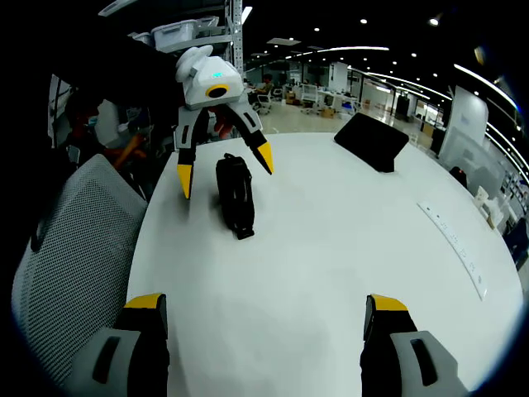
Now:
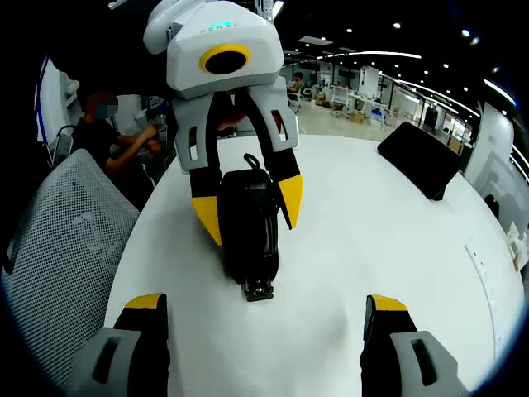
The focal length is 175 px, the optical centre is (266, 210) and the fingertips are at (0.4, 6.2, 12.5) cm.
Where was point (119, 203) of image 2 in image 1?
[131, 200]
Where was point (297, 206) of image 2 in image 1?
[269, 164]
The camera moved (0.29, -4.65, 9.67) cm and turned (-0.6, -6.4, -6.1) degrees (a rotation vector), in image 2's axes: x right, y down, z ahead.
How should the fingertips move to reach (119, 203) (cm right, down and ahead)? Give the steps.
Match in image 1: (131, 200)
Lens distortion: too large to triangulate
Depth by eye ≈ 20.9 cm
Right of the camera ≈ -23.6 cm
Down from the camera ≈ -1.0 cm
Offset = (right, down, depth) - fingertips = (-23.6, -1.0, 20.9) - (0.4, 6.2, 12.5) = (-24.0, -7.2, 8.4) cm
Between the fingers? no
